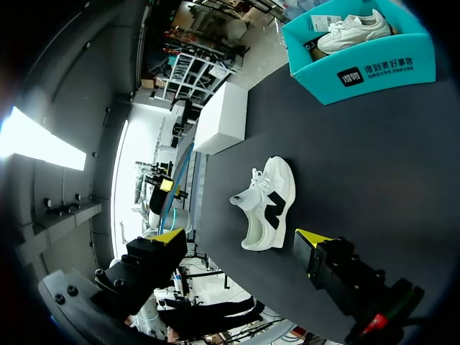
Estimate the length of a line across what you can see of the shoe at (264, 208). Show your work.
Physical size ~ 23.6 cm
Edge pixels: (259, 170), (270, 248)
Size in the image = sqrt((270 - 259)**2 + (248 - 170)**2) = 79 px
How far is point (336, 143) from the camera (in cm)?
32.7
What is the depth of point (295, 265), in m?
0.369
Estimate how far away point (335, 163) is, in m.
0.325
